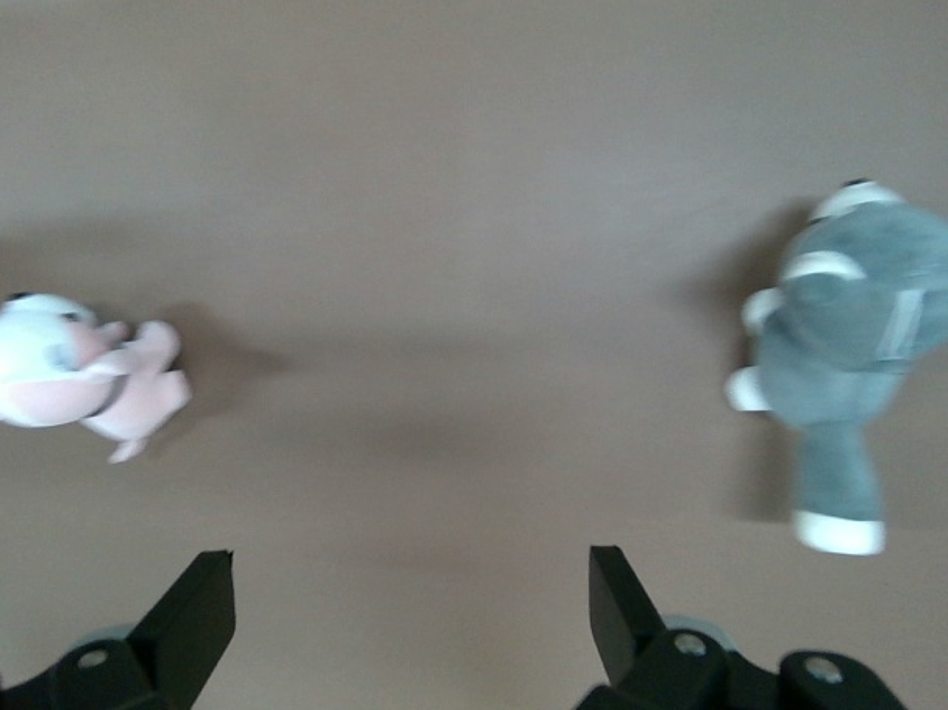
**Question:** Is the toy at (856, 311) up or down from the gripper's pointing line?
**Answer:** up

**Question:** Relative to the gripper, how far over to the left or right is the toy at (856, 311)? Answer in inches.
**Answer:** right 10.9 in

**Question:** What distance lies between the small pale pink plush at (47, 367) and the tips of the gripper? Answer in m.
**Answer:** 0.444 m

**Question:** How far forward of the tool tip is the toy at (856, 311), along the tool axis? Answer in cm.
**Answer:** 23.3 cm

